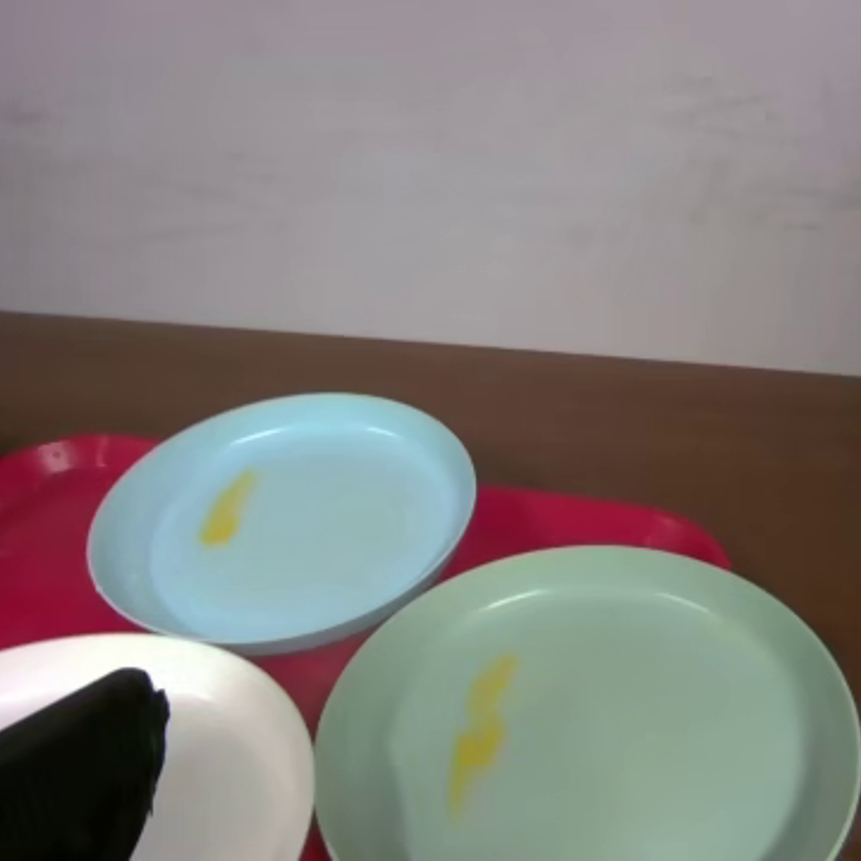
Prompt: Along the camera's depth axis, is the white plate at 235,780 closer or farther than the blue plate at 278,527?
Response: closer

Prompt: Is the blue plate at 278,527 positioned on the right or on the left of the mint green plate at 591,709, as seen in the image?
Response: left

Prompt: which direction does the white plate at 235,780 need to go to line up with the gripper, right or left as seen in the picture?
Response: right

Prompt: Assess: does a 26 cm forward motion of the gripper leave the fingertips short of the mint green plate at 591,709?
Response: no

